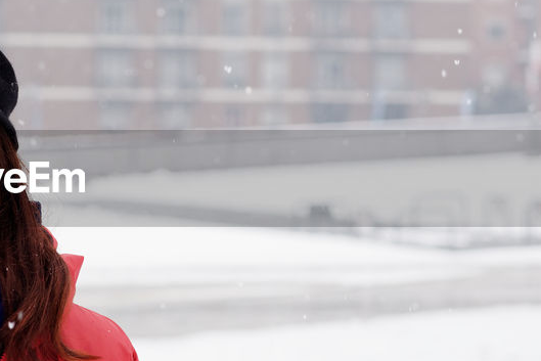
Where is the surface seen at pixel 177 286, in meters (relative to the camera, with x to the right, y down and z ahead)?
(-0.90, 1.03, 11.30)

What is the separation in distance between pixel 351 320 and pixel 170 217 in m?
10.8

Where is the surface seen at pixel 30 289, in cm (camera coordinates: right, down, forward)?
(-24, 11, 114)

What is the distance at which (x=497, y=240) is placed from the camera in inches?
661

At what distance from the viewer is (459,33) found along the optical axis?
4683cm

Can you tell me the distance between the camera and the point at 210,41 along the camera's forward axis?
4449 centimetres

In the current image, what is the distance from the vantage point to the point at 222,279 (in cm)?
1160

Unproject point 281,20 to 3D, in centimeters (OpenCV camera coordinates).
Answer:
(41, -611, 4500)

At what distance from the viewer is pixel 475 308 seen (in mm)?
10017

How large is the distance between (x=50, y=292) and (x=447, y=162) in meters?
30.7

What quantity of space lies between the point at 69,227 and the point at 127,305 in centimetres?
1018

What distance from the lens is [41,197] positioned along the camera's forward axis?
1.56m

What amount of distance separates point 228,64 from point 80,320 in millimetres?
43372

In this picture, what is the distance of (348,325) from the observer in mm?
8787

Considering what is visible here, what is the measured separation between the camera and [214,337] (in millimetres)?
7920

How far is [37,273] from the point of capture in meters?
1.16

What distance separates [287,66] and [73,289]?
44531 mm
